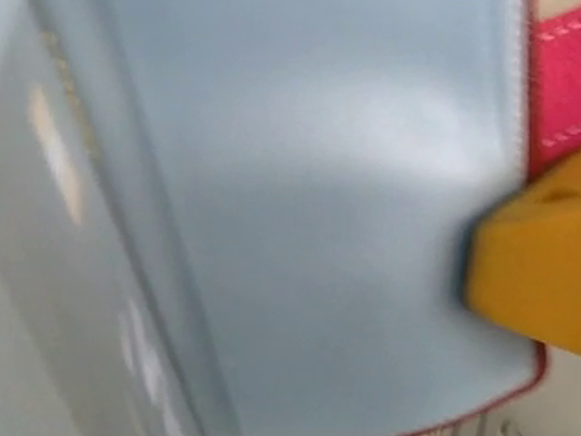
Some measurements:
Tell me the distance from the viewpoint to the sleeve pages located at column 306, row 146. Tell me briefly.

4.0 in, roughly.

Say the depth of the dark-red folding card holder located at column 269, row 127. Tell me briefly.

Roughly 3.9 in.

Length of the straight line joining the surface at column 227, row 230 and the dark-red folding card holder located at column 269, row 127? Tell me briefly.

Around 0.6 in.

Are the camera and the surface at column 309, row 160 more than 6 in apart? (yes/no)

no

Compute the norm of the vector from the sleeve pages located at column 306, row 146 to the surface at column 410, row 216. Tell me briefly.

Around 0.8 in.

